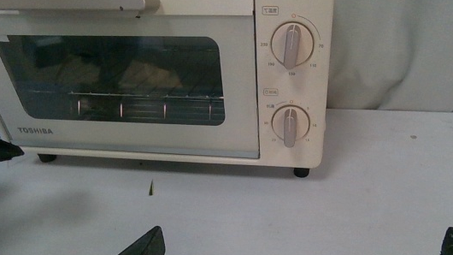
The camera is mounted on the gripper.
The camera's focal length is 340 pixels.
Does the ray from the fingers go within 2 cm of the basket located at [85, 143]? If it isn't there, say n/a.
n/a
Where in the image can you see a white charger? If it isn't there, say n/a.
n/a
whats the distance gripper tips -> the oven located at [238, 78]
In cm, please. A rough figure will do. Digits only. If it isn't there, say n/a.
23
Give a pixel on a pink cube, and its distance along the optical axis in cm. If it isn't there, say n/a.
n/a
